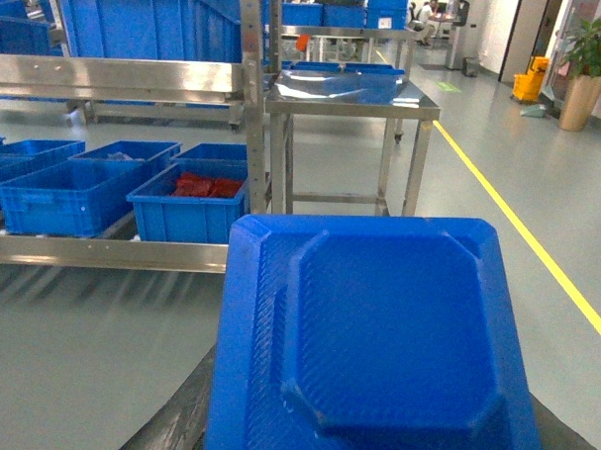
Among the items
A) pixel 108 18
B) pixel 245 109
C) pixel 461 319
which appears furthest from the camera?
pixel 245 109

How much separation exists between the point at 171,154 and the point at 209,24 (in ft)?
3.298

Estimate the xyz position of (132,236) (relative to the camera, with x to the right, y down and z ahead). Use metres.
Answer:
(-0.571, 0.041, 1.373)

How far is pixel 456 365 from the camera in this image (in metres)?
0.059

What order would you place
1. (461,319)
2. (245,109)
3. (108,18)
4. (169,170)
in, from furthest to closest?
1. (169,170)
2. (245,109)
3. (108,18)
4. (461,319)

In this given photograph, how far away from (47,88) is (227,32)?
21.68 inches

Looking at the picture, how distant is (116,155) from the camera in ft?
6.389

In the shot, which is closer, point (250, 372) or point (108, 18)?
point (250, 372)

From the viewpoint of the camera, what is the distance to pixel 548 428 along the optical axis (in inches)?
2.54

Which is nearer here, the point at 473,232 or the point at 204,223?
the point at 473,232

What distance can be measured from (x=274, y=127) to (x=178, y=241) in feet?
1.610

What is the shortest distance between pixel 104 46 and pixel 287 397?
1.178 m

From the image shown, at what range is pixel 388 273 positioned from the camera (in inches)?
2.54

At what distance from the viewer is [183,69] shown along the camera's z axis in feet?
3.358

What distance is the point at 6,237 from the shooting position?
1313mm

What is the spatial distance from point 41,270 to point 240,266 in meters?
2.057

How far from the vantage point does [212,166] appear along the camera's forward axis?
5.541 ft

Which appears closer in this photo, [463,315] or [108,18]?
[463,315]

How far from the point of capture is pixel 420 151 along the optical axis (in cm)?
130.3

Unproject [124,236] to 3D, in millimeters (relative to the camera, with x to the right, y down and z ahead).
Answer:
(-596, 41, 1370)

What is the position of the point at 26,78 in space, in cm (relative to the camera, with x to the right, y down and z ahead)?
(-69.8, -37.4, 104.9)

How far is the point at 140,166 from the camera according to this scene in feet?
5.368

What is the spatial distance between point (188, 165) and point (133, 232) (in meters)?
0.422
